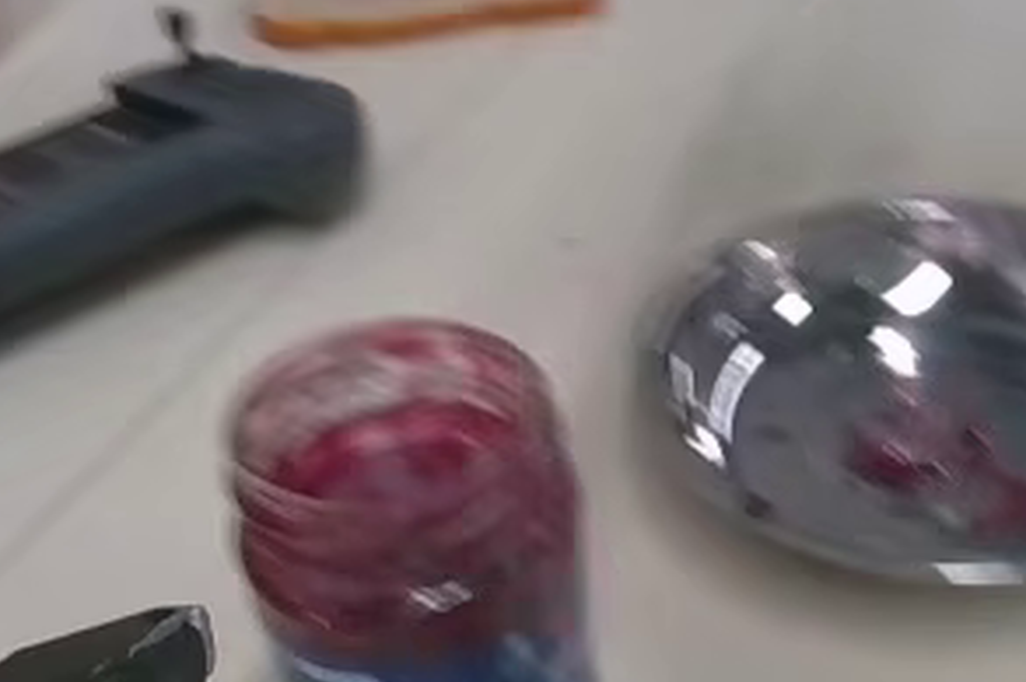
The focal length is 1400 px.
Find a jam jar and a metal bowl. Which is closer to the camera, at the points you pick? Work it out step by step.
Jam jar: pixel (407, 491), depth ≈ 21.0 cm
Metal bowl: pixel (929, 386), depth ≈ 34.0 cm
Comparison: 21.0 < 34.0
Answer: jam jar
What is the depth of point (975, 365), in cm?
34.4
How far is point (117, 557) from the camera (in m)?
0.32
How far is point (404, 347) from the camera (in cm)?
22.7
